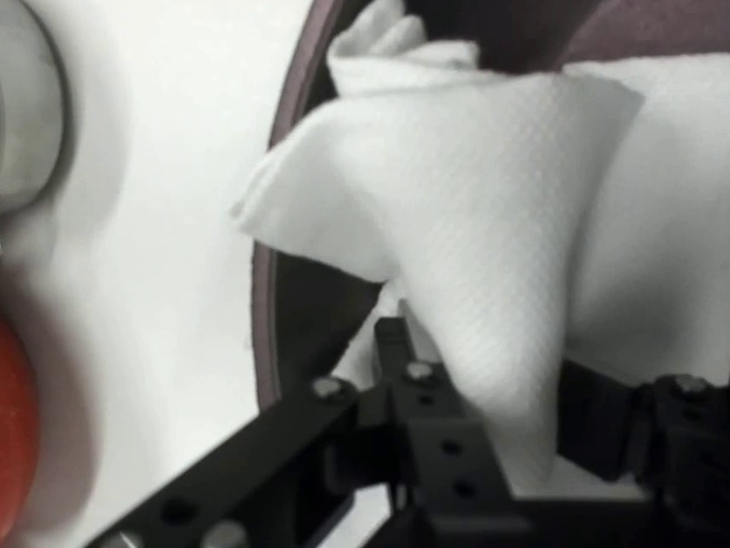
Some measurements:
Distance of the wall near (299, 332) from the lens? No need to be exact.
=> Its depth is about 17 centimetres.
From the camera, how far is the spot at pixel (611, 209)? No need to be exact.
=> Its depth is about 14 centimetres.
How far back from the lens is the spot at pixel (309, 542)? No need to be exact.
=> That's 11 centimetres.
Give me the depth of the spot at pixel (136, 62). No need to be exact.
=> It's about 22 centimetres away.
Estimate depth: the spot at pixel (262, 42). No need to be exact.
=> 21 centimetres or so.
